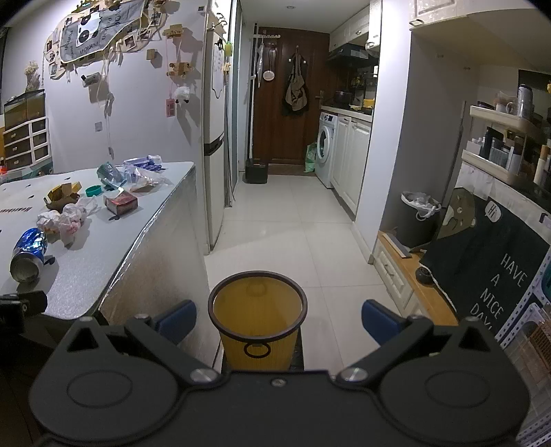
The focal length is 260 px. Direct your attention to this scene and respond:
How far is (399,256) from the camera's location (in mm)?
1300

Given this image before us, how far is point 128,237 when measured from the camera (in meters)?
0.397

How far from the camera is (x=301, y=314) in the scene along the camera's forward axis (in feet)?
1.941

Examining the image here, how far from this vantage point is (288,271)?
5.033ft

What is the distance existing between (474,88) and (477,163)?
2.436ft

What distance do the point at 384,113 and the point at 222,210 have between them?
4.444ft

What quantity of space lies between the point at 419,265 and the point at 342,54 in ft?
7.598

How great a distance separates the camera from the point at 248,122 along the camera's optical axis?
2.909 metres

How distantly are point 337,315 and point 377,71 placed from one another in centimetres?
160.5

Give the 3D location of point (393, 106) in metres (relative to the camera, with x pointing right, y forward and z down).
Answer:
(0.654, 1.244, -0.773)

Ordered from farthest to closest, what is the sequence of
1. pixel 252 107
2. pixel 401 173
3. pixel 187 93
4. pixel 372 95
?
pixel 252 107 → pixel 372 95 → pixel 401 173 → pixel 187 93

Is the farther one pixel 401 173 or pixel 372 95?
pixel 372 95

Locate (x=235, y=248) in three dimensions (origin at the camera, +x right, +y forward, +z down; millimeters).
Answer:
(-308, 1709, 62)

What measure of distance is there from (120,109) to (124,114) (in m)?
0.044

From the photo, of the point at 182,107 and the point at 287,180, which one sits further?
the point at 287,180

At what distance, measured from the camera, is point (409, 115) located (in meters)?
1.144

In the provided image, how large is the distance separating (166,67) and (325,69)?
251.0 cm

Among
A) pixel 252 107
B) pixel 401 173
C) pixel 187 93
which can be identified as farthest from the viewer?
pixel 252 107

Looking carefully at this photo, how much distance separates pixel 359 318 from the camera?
1.234 metres

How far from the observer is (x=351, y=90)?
2.894 m

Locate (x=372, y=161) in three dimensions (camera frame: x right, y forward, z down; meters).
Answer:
(0.618, 1.602, -0.521)

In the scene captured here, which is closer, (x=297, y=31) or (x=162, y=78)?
(x=162, y=78)

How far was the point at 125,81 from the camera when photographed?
1016 millimetres
